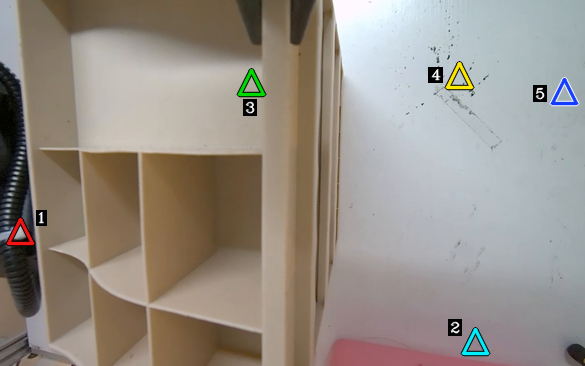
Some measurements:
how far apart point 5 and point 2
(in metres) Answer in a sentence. The distance is about 0.278 m.
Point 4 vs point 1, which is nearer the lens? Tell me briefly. Point 1, I think.
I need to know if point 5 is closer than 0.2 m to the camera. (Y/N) N
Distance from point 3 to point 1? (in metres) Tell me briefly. Approximately 0.167 m.
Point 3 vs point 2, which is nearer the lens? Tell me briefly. Going with point 3.
